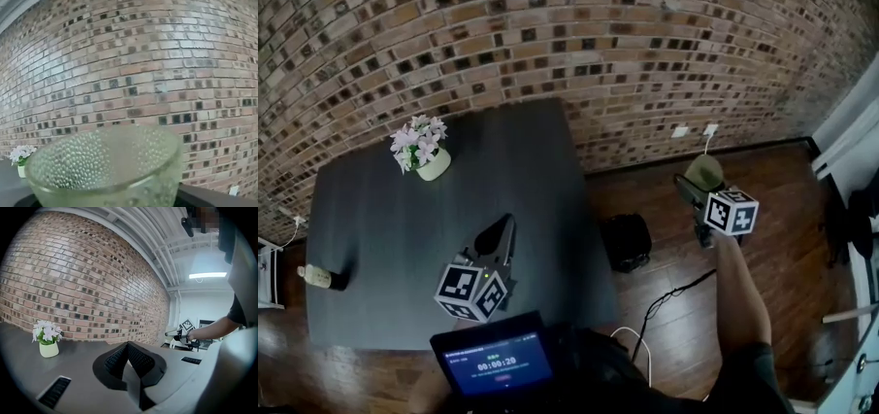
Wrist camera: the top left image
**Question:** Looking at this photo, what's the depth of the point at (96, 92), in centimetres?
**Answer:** 64.3 cm

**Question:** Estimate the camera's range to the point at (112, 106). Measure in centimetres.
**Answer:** 63.1 cm

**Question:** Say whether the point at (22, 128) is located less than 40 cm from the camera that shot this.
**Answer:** Nope

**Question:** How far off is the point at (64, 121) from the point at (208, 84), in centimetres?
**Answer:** 93.5 cm

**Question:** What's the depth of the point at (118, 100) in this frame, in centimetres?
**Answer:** 63.2 cm

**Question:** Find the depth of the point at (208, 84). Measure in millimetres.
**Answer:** 608 mm

